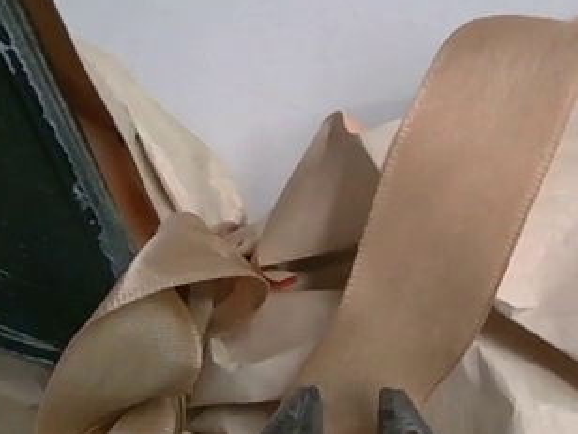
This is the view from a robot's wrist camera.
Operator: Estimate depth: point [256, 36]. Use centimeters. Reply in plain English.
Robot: The depth of point [256, 36] is 24.1 centimeters.
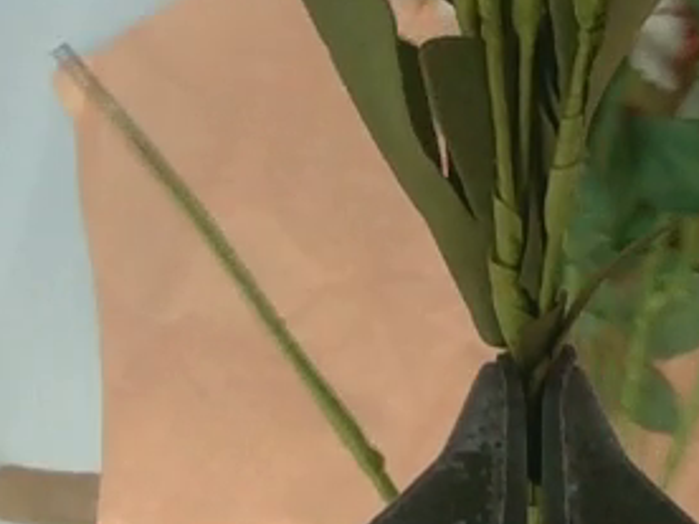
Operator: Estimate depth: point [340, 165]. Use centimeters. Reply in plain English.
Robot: The depth of point [340, 165] is 47.5 centimeters.
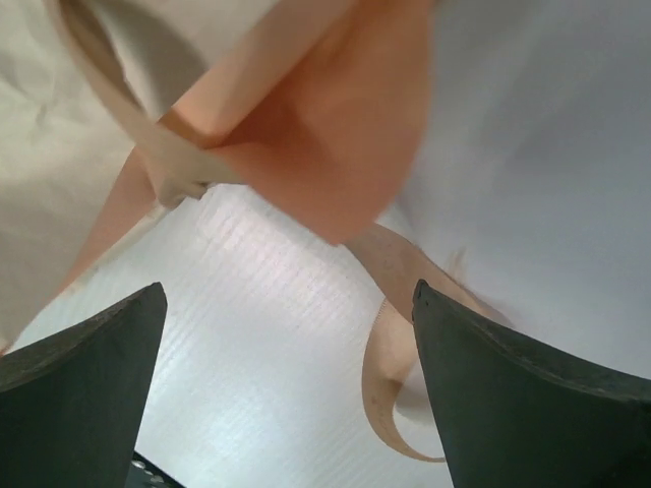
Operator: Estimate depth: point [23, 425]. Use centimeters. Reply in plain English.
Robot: The depth of point [23, 425] is 6.7 centimeters.
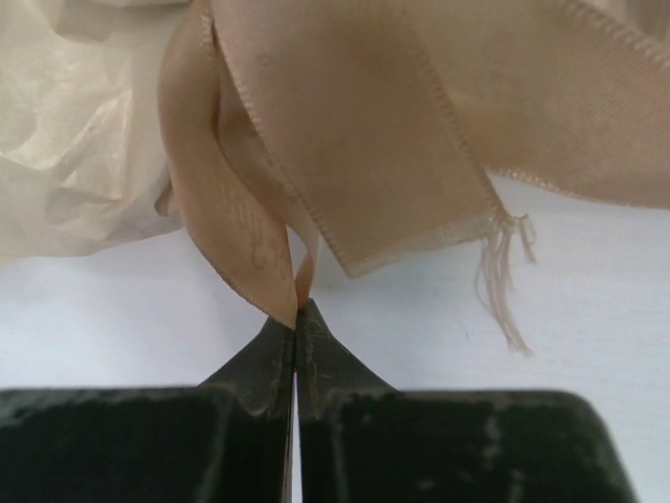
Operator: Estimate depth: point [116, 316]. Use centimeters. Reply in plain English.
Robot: The depth of point [116, 316] is 22.7 centimeters.
